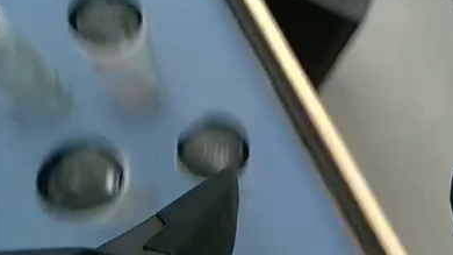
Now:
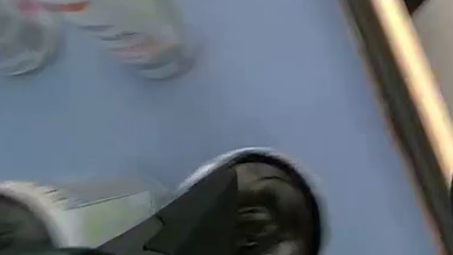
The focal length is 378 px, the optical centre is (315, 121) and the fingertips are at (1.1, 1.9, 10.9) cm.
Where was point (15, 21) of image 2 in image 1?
[53, 81]
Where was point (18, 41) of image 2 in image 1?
[54, 93]
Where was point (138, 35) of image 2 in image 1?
[136, 79]
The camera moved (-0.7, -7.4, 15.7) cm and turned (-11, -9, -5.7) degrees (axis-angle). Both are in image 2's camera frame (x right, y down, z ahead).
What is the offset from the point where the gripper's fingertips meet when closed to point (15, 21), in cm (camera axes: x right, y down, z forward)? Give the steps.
In image 1: (53, 81)
Lens distortion: small
With the camera's turn undone = (53, 81) rotated by (11, 9, 5.7) degrees = (132, -10)
Shift in x = 132 - 15 = 117 px
Pixels from centre = 132 - 315 = -183 px
Depth = (focal length · move right - pixels from centre · move ahead) / shift = (378 · (-0.7) - (-183) · 15.7) / 117 = (-264.6 - (-2873.1)) / 117 = 2608.5 / 117 = 22.3 cm
Right of the camera ≈ -18.0 cm
Down from the camera ≈ -5.9 cm
From the fingertips = (right, down, depth) - fingertips = (-18.0, -5.9, 22.3) - (1.1, 1.9, 10.9) = (-19.1, -7.8, 11.4) cm
Between the fingers? no
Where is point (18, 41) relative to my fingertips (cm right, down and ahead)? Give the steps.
In image 1: (54, 93)
Lens distortion: small
With the camera's turn undone = (54, 93) rotated by (11, 9, 5.7) degrees = (133, 2)
Shift in x = 133 - 18 = 115 px
Pixels from centre = 133 - 315 = -182 px
Depth = (focal length · move right - pixels from centre · move ahead) / shift = (378 · (-0.7) - (-182) · 15.7) / 115 = (-264.6 - (-2857.4)) / 115 = 2592.8 / 115 = 22.5 cm
Right of the camera ≈ -18.0 cm
Down from the camera ≈ -4.9 cm
From the fingertips = (right, down, depth) - fingertips = (-18.0, -4.9, 22.5) - (1.1, 1.9, 10.9) = (-19.1, -6.8, 11.6) cm
Between the fingers? no
